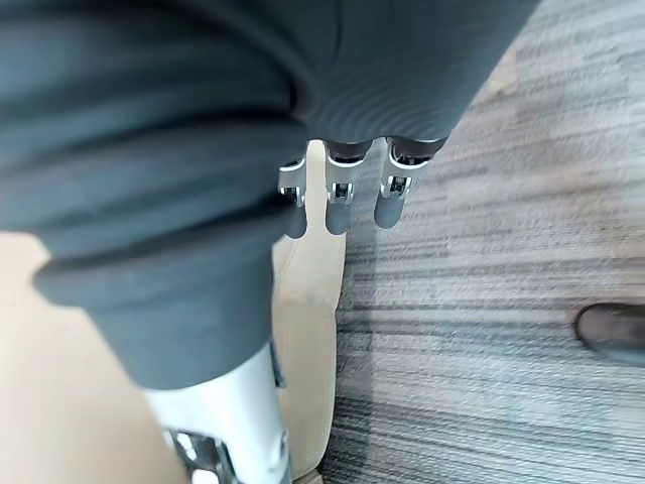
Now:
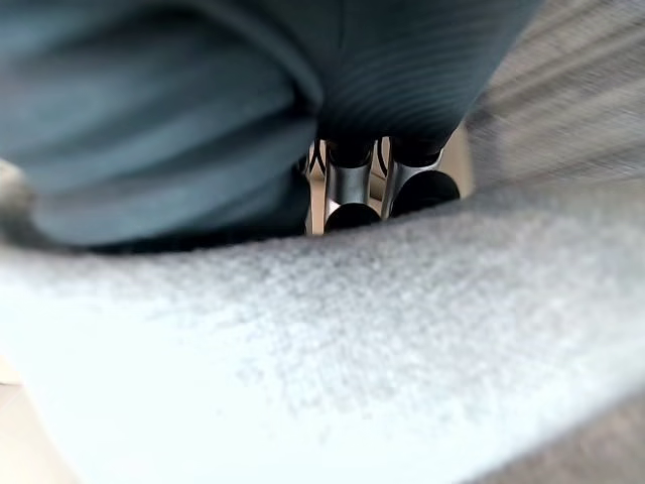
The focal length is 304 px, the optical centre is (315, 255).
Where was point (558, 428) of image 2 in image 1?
out of view
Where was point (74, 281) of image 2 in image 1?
out of view
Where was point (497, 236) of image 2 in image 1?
out of view
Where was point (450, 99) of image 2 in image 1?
on the gripper
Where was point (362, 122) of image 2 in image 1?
on the gripper
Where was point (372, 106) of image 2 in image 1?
on the gripper
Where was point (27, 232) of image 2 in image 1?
out of view
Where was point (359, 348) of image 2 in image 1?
out of view
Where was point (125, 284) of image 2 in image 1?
out of view
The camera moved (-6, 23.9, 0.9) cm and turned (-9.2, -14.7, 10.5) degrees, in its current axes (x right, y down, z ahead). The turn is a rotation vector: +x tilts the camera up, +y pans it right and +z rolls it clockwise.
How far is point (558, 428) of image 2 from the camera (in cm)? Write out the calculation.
Same point in image 1: out of view, so can't triangulate
Estimated depth: about 5.4 cm
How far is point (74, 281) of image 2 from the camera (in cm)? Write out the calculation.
Same point in image 1: out of view, so can't triangulate
Estimated depth: about 4.4 cm
